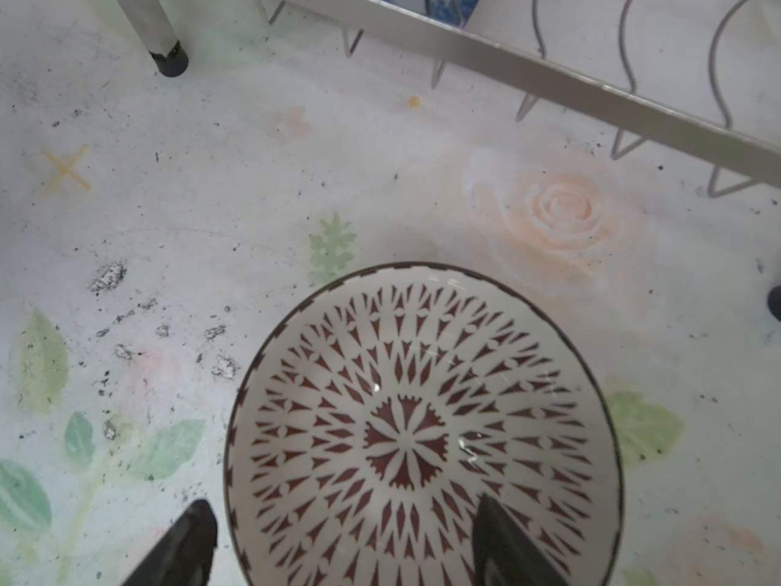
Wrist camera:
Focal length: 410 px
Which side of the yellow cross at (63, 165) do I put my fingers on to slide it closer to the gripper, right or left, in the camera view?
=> left
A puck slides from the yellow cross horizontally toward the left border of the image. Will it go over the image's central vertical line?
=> no
